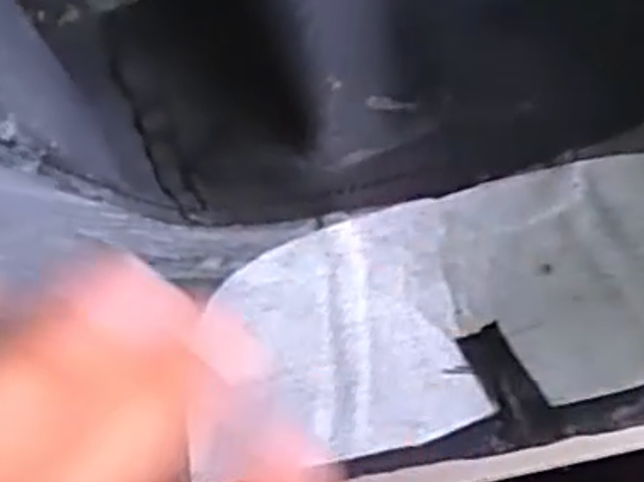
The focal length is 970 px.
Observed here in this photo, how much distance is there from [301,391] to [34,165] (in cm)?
7.9

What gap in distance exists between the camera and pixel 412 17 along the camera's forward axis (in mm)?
245

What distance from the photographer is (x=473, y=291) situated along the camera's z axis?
253mm

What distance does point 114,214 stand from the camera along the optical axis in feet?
0.743

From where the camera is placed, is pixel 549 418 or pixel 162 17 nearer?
pixel 549 418

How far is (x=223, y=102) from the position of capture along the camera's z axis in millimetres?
248

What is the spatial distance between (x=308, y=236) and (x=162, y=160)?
0.042 m

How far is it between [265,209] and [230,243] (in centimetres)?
1.2

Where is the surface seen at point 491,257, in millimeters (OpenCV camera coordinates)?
(44, 4, 252)

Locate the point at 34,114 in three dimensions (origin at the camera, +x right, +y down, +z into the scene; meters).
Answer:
(-0.061, -0.027, 0.210)

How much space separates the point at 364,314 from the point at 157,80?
3.19 inches

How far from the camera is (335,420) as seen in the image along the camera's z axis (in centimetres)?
22.7

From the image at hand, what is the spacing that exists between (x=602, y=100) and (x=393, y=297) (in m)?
0.073

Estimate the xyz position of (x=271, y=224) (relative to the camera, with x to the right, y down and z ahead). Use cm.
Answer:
(-1.3, -0.4, 24.3)

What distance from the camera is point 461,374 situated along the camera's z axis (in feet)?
0.801

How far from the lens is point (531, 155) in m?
0.248

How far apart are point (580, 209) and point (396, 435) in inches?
2.93

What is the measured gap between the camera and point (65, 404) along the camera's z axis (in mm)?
157

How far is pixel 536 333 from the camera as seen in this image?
24.6 cm
